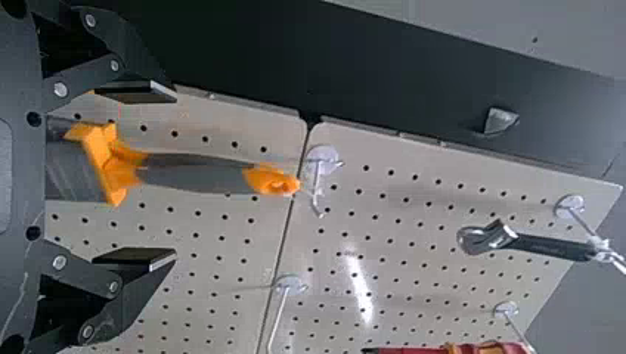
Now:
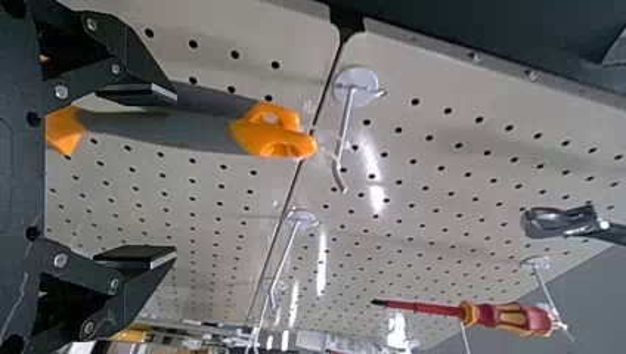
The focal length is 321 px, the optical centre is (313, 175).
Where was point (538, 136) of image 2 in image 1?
[460, 186]
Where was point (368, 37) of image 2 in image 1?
[326, 125]
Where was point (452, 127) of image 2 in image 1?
[397, 185]
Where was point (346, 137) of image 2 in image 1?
[319, 199]
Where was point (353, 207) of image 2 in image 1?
[334, 267]
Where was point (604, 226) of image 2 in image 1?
[513, 234]
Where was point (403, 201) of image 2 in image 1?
[375, 256]
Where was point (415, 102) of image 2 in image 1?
[366, 168]
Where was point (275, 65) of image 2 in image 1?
[263, 149]
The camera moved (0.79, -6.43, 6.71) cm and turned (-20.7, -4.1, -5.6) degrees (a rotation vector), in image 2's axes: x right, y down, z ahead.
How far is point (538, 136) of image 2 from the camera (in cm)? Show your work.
In image 1: (460, 186)
Lens distortion: small
Corrected for the turn = (460, 186) rotated by (20.7, 4.1, 5.6) degrees = (501, 82)
Parallax in y = 82 - 136 = -54 px
Pixels from centre = 82 - 175 = -93 px
Depth = (focal length * move down - pixels from centre * move ahead) / parallax = (321 * (-6.43) - (-93) * 6.71) / (-54) = (-2064.03 - (-624.03)) / (-54) = -1440 / (-54) = 26.7 cm
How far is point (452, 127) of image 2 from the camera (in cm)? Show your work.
In image 1: (397, 185)
Lens distortion: small
Corrected for the turn = (397, 185) rotated by (20.7, 4.1, 5.6) degrees = (432, 74)
Parallax in y = 74 - 127 = -53 px
Pixels from centre = 74 - 175 = -101 px
Depth = (focal length * move down - pixels from centre * move ahead) / parallax = (321 * (-6.43) - (-101) * 6.71) / (-53) = (-2064.03 - (-677.71)) / (-53) = -1386.32 / (-53) = 26.2 cm
